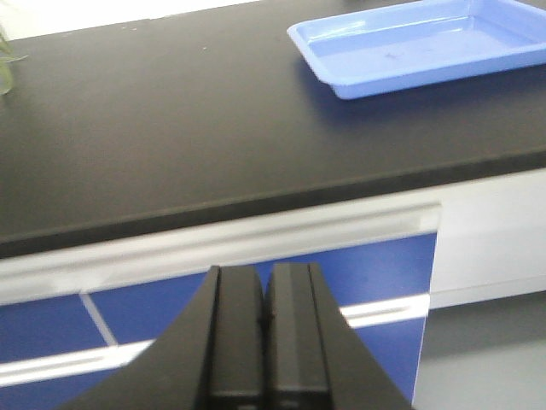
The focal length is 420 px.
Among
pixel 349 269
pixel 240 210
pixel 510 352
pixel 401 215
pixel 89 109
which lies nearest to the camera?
pixel 240 210

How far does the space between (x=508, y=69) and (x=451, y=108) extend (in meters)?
0.120

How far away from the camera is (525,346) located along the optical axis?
1043 mm

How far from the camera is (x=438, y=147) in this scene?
1.240 feet

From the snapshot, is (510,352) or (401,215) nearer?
(401,215)

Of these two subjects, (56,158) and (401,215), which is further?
(56,158)

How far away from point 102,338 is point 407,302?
1.134ft

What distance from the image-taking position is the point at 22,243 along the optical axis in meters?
0.358

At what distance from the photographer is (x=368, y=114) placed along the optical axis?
44.2 cm

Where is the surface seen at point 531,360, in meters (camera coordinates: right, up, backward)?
(0.644, -0.419, -1.013)

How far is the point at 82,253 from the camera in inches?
14.77

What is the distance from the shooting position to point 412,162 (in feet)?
1.197

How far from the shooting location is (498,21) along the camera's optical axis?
582mm

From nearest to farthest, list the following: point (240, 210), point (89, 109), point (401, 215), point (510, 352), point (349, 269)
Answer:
1. point (240, 210)
2. point (401, 215)
3. point (349, 269)
4. point (89, 109)
5. point (510, 352)

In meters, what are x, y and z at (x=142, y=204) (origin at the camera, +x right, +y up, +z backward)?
(-0.106, -0.016, -0.367)

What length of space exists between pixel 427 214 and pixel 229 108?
24.9 centimetres

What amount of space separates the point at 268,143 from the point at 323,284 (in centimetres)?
32.5

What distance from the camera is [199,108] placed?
0.507 m

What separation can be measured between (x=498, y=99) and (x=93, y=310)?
47.1cm

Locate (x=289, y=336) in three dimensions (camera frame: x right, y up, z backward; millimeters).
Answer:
(5, -30, -84)

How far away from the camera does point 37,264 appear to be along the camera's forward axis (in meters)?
0.378

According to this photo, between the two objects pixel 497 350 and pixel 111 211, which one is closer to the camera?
pixel 111 211

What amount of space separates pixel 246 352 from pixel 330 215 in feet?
0.984
